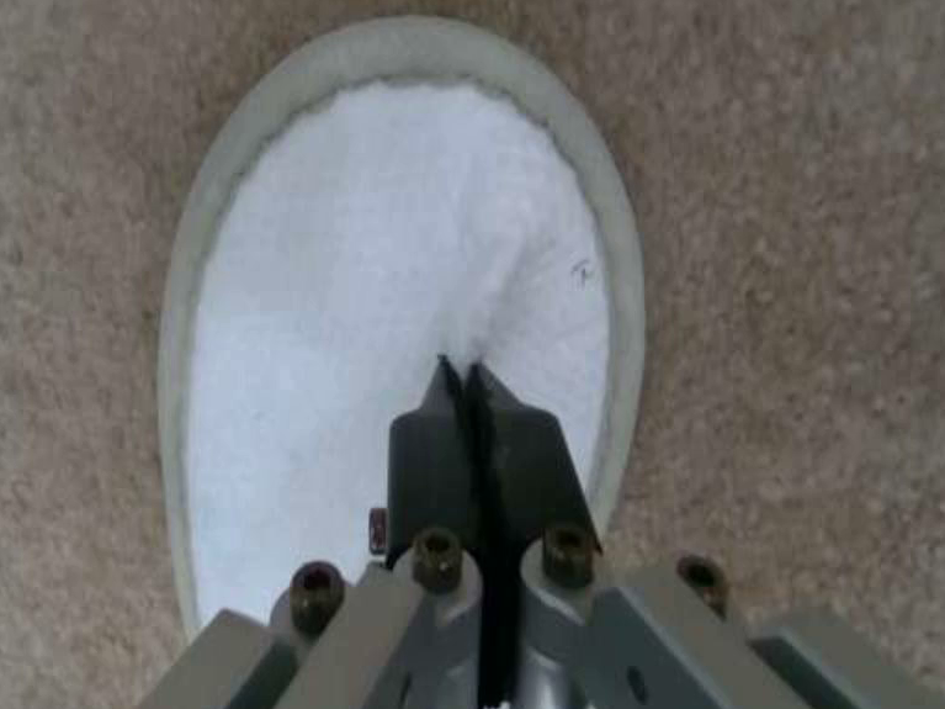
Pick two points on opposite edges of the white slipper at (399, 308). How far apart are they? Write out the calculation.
Physical size ≈ 12.2 cm
Edges: (160, 348), (639, 270)
Size in the image = √((639 − 160)² + (348 − 270)²) = 485 px
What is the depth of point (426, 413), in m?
0.123
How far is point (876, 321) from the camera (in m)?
0.113
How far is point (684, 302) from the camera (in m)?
0.122
